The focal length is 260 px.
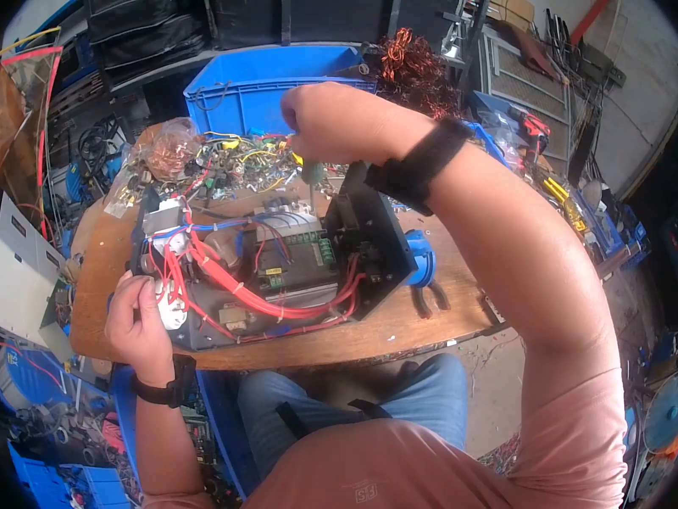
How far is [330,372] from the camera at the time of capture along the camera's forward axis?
106.4 cm

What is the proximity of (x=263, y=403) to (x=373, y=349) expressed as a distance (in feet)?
0.971

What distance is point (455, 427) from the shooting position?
17.93 inches

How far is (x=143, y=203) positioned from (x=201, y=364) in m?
0.267

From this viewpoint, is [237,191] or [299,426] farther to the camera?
[237,191]

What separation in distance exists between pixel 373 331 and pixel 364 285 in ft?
0.332

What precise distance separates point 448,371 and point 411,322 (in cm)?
26.8

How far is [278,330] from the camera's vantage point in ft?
1.258

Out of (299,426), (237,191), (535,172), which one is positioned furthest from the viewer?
(535,172)

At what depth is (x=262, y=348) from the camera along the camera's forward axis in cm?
40.3

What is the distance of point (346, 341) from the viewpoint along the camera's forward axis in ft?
1.368

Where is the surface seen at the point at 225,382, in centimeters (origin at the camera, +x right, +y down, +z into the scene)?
(-41.9, 47.6, 81.8)

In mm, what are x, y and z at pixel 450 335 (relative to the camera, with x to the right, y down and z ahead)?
(209, 151, 442)

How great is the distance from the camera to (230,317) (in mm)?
363

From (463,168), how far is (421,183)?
2.9 centimetres

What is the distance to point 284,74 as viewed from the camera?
26.89 inches

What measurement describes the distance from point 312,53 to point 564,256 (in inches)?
36.42

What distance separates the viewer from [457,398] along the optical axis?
1.679 ft

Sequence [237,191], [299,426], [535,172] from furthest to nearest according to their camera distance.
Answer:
[535,172] > [237,191] > [299,426]

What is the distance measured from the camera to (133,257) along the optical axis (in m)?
0.250

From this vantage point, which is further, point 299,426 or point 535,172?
point 535,172

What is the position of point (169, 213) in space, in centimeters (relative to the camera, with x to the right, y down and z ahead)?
(-23.6, -5.6, 30.5)
